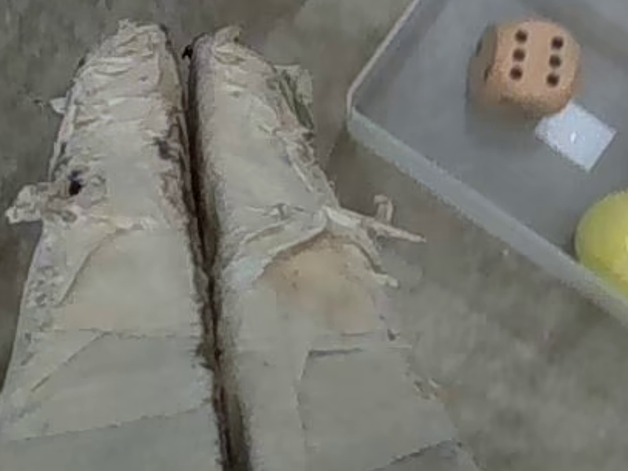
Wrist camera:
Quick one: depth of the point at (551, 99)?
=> Maybe 23.6 inches.
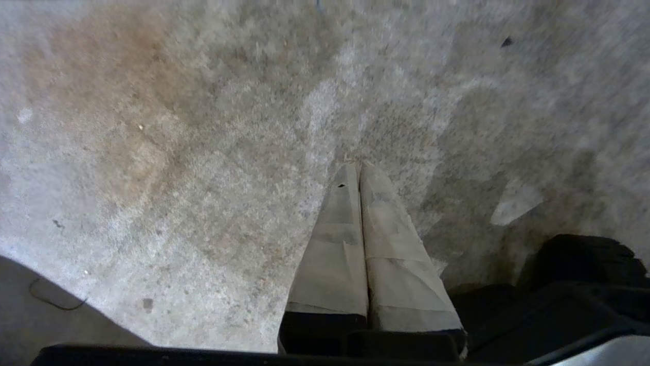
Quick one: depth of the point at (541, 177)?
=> Maybe 18.4 inches.
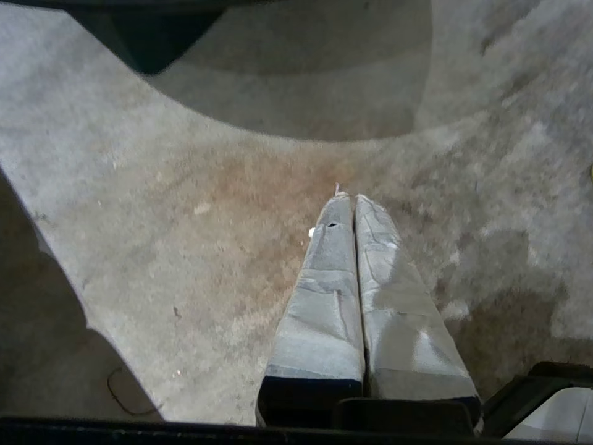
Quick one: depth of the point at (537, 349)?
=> Maybe 23.1 inches.
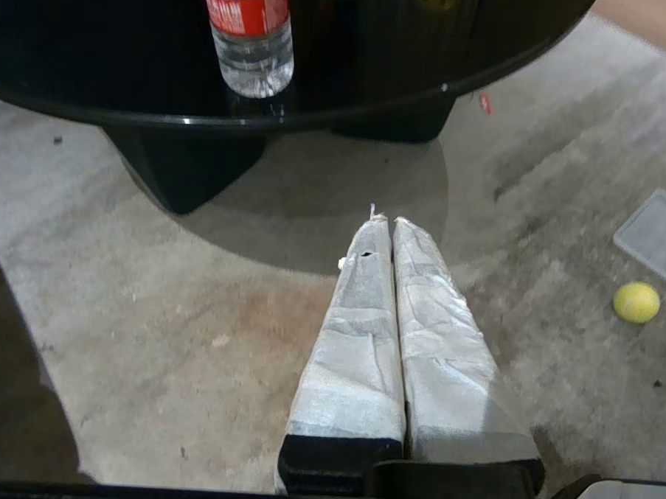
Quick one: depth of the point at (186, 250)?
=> Maybe 33.4 inches.
